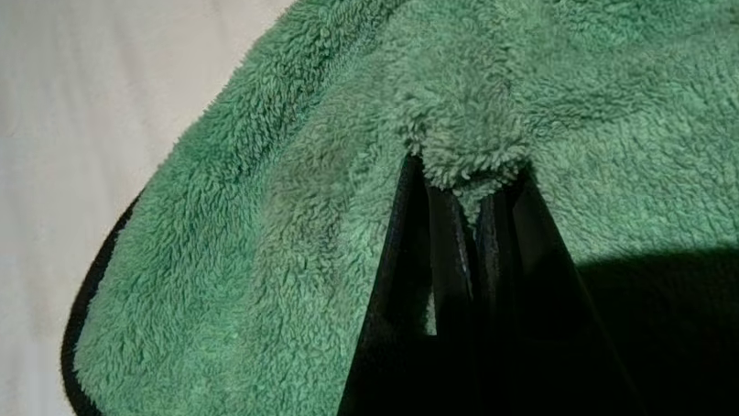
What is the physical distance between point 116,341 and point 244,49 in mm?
77

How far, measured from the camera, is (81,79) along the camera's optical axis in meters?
0.170

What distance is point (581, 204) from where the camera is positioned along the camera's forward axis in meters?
0.116

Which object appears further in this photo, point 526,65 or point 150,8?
point 150,8

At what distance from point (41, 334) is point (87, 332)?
0.018 m

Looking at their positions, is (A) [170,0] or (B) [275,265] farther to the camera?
(A) [170,0]

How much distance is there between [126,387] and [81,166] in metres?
0.060

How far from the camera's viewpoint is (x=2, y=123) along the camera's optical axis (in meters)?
0.175

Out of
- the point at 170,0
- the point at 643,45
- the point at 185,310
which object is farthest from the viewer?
the point at 170,0

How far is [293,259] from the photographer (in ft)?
0.413

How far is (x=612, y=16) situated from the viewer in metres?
0.118

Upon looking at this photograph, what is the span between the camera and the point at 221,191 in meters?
0.137

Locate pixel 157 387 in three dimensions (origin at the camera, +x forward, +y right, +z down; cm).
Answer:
(13.9, -4.7, 4.0)

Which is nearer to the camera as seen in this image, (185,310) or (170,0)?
(185,310)

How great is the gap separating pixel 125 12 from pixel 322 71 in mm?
74

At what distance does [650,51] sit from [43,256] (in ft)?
0.506

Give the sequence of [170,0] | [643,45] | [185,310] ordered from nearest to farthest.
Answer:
[643,45], [185,310], [170,0]

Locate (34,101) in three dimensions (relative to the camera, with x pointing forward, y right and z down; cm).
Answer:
(17.3, -9.5, -3.0)

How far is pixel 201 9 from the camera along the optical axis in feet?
0.533

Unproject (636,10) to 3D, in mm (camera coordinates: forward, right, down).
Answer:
(117, 55, -41)

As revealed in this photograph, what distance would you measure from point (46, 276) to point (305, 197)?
0.079 m

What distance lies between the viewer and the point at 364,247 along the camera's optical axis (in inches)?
4.84

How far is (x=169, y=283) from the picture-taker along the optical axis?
14.0 cm
